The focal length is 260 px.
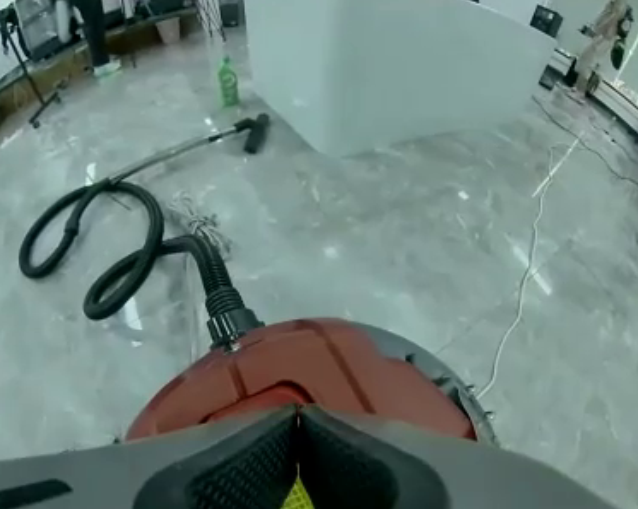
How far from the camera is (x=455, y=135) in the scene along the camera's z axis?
3.694 ft

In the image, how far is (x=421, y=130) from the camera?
1.035 meters

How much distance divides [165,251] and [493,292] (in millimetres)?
896

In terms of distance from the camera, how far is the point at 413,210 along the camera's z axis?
0.817 metres

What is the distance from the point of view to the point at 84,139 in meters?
1.044

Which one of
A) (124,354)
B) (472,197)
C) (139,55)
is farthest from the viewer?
(139,55)

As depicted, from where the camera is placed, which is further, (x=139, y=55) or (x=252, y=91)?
(x=139, y=55)

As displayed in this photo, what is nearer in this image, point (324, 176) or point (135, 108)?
point (324, 176)

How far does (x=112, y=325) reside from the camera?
0.541 meters

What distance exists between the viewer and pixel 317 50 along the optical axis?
684 mm

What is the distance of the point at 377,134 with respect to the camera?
937 mm

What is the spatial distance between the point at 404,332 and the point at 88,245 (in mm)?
994

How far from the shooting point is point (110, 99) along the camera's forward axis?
1.326 meters

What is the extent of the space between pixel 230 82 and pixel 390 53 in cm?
79.7

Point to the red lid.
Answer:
(295, 356)

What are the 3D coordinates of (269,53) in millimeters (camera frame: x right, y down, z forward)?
(-193, -859, 947)

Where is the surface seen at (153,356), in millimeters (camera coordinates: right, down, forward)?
(-394, 240, 515)

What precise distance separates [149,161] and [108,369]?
2.395ft

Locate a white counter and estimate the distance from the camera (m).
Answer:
[377, 50], 0.662 m
